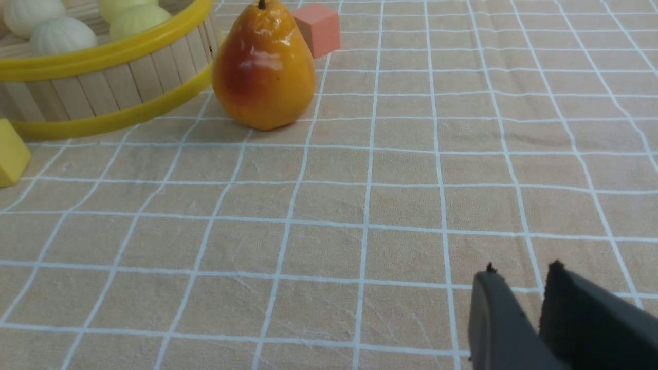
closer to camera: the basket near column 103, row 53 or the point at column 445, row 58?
basket near column 103, row 53
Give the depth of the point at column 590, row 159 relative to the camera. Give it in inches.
12.6
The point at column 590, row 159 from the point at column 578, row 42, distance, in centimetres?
17.1
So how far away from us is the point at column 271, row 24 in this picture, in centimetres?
31.7
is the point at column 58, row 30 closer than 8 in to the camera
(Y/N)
N
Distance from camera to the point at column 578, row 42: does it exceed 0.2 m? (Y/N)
Y
